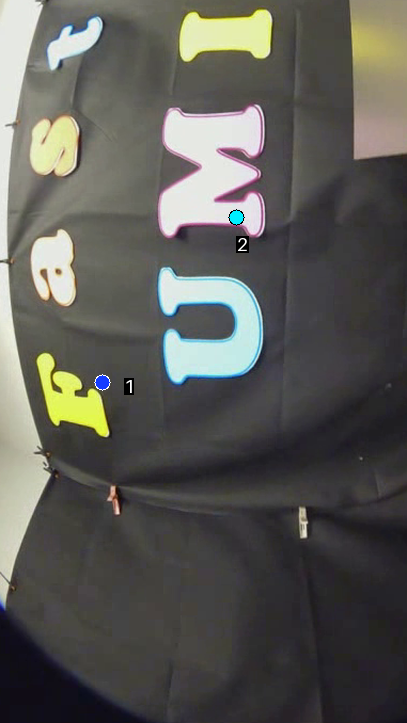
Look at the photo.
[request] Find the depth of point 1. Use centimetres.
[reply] 113.1
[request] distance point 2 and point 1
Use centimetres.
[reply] 72.6
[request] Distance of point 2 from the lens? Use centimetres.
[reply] 83.0
